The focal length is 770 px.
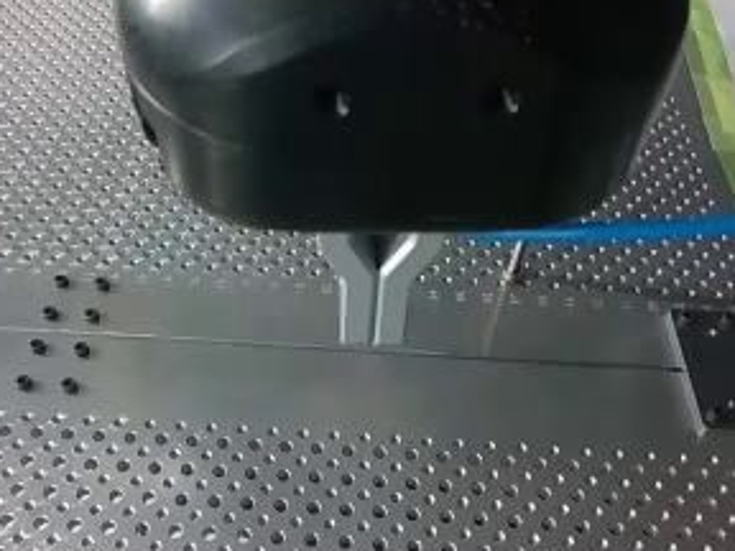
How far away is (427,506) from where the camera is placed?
1.542ft

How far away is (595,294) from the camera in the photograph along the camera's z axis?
0.59 metres

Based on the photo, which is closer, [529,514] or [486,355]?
[529,514]

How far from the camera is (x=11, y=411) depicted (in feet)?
1.61

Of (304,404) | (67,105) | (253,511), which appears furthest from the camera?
(67,105)

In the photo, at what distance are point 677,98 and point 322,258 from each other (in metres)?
0.39

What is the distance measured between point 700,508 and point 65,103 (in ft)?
2.00

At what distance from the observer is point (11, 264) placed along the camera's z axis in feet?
1.88

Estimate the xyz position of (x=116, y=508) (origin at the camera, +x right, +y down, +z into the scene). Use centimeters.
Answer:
(-15.0, 14.0, 45.2)

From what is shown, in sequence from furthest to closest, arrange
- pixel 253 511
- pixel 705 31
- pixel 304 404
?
pixel 705 31 > pixel 304 404 > pixel 253 511

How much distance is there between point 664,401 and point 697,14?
51.4cm

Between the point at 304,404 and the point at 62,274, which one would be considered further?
the point at 62,274

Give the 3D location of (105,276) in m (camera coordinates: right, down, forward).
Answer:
(-0.196, 0.001, 0.571)

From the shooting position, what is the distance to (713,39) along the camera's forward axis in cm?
83.3

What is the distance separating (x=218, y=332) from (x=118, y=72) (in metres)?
0.34

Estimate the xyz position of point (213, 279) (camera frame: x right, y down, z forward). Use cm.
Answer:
(-11.6, 0.3, 57.7)

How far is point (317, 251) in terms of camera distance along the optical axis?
23.76 inches

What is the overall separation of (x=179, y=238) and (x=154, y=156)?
10.2 cm

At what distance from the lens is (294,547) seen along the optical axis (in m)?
0.45

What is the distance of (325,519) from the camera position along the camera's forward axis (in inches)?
18.07

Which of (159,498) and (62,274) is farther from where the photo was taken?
(62,274)

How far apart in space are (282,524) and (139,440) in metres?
0.11

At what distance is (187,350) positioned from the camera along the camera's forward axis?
53.2 centimetres
